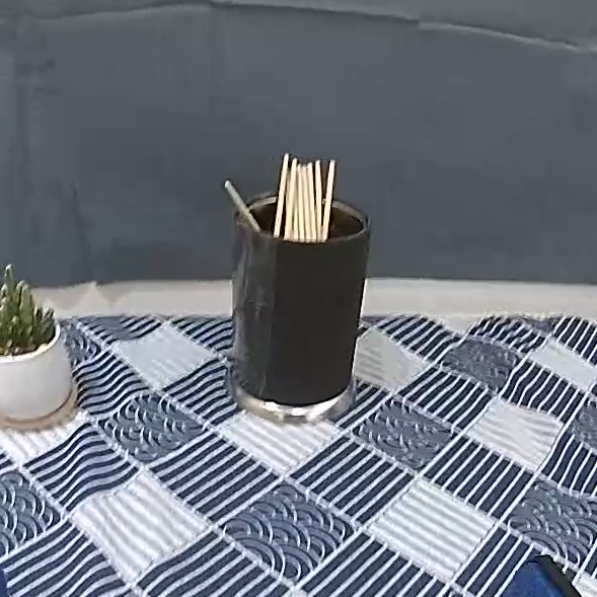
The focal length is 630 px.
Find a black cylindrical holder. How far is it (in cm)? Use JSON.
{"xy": [299, 292], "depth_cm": 46.4}
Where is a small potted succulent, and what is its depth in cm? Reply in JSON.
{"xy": [23, 347], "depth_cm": 48.0}
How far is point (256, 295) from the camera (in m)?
0.479
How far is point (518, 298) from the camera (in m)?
0.758
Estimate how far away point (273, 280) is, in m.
0.462
